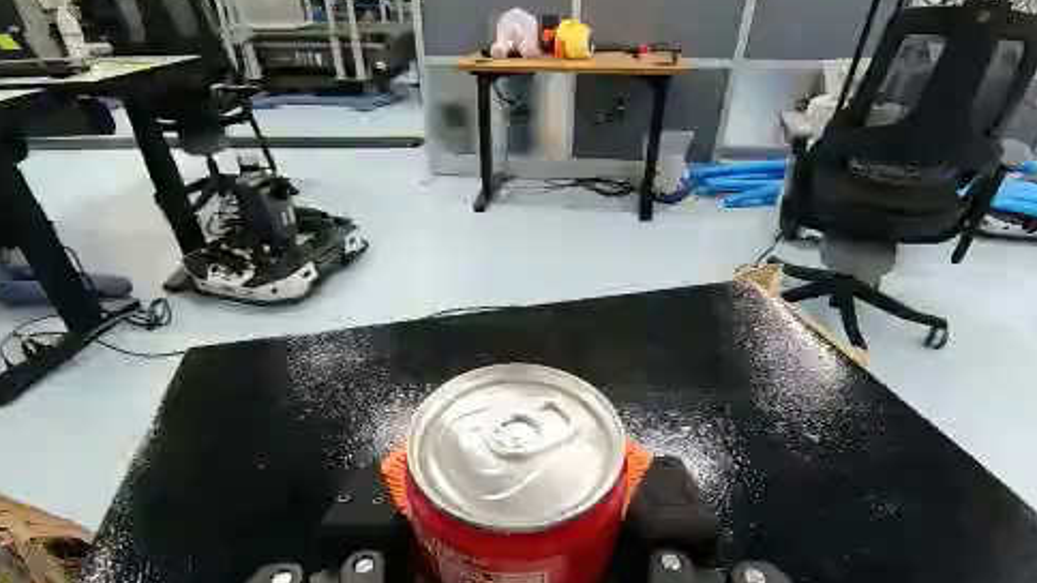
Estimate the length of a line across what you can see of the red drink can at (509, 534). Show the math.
Actual size ≈ 5.1 cm
Endpoints: (416, 534), (615, 534)
Size in pixels = 615 - 416 = 199 px
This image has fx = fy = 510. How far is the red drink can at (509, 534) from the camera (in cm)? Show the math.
Distance from the camera = focal length * actual size / size in pixels = 510 * 5.1 / 199 = 13.1 cm
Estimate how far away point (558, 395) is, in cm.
14.4
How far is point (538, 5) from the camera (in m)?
2.61
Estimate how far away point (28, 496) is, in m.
1.25
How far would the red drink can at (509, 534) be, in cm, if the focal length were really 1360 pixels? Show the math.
Distance from the camera = focal length * actual size / size in pixels = 1360 * 5.1 / 199 = 34.9 cm
